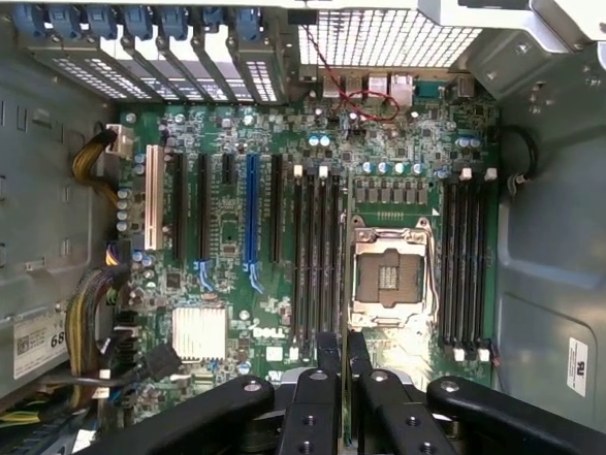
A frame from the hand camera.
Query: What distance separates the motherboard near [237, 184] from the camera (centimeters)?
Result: 34.3 centimeters
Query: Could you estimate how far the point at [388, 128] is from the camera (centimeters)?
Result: 33.8 centimeters
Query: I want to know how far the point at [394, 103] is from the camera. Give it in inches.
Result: 12.2 inches
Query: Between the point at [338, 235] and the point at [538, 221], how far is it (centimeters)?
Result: 14.8 centimeters
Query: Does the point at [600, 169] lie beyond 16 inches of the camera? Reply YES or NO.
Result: NO
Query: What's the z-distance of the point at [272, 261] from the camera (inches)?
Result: 13.1 inches
